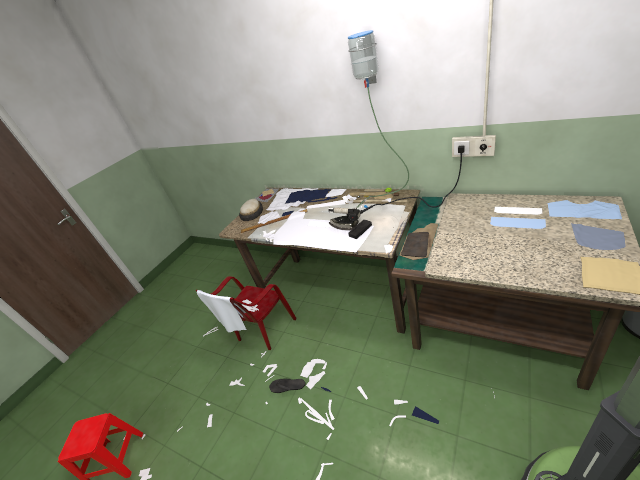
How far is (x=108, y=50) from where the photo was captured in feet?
8.817

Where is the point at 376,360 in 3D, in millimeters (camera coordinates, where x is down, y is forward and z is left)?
(800, 2187, -375)

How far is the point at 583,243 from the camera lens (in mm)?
1579

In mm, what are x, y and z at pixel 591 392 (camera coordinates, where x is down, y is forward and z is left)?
(808, 1746, -1438)

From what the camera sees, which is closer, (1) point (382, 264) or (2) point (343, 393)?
(2) point (343, 393)

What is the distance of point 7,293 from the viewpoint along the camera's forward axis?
2.508 m

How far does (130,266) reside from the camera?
3334 millimetres

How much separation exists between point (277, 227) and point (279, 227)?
0.053 feet

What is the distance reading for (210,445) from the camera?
1999 mm

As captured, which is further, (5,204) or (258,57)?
(5,204)

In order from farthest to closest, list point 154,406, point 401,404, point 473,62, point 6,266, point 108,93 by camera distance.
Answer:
point 108,93, point 6,266, point 154,406, point 401,404, point 473,62

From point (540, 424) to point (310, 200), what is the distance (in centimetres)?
191.2

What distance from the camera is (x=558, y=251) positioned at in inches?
62.16

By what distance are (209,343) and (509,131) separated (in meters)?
2.547

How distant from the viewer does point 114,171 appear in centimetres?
311.7

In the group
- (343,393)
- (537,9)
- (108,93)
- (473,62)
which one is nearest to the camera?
(537,9)

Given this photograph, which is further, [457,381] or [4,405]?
[4,405]

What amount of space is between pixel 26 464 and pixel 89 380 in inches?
23.25

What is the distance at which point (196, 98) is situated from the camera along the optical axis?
8.559ft

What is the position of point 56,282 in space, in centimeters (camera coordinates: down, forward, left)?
(35.9, 278.3, 222.5)

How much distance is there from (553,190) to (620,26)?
2.649ft

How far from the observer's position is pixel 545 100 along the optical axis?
1662 mm

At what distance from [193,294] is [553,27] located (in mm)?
3220
